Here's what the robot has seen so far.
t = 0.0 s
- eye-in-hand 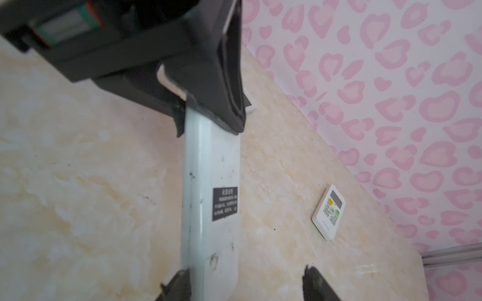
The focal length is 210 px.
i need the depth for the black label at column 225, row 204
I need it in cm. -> 12.9
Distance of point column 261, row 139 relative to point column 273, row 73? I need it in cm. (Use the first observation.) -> 27.6
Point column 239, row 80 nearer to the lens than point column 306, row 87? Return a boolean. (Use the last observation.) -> true
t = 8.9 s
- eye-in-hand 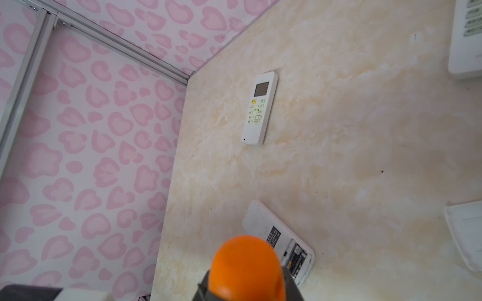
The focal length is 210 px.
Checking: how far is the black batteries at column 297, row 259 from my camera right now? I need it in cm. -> 26.1
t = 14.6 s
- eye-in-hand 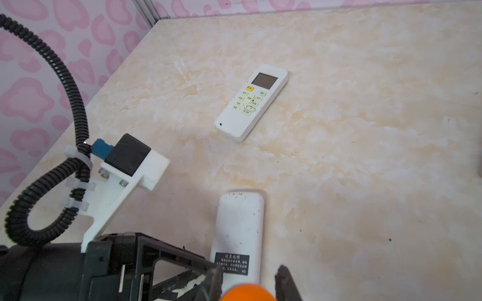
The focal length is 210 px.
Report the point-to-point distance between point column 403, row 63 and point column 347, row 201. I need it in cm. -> 20.6
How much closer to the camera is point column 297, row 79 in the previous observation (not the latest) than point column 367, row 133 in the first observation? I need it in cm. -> 22.2
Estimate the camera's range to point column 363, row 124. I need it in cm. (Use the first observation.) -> 57.5
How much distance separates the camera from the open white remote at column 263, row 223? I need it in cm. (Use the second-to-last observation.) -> 31.5
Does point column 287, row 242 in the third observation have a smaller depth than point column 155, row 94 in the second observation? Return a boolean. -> true
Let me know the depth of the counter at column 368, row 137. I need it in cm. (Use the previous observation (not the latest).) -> 24.9
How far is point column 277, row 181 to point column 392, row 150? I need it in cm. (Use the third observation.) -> 13.3
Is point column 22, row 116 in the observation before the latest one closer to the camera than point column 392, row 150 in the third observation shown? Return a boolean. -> false
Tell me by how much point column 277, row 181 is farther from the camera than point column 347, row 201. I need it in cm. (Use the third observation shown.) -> 3.6
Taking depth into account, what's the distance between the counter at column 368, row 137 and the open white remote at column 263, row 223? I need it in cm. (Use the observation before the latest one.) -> 18.2
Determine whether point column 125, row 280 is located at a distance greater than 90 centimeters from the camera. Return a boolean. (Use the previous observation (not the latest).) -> false
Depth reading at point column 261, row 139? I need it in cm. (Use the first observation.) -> 43.9
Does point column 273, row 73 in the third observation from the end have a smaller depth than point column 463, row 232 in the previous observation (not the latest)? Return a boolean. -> false
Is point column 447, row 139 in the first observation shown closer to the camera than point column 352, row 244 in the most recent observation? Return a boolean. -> false
